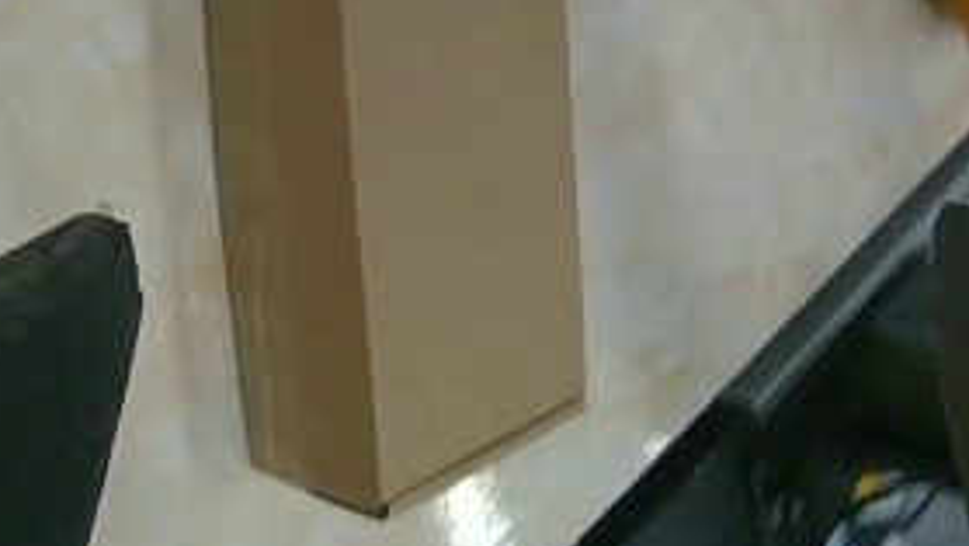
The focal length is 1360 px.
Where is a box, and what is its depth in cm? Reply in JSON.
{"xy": [387, 33], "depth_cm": 34.7}
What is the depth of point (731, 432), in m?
0.582
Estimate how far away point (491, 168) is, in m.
0.380
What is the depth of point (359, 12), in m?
0.339
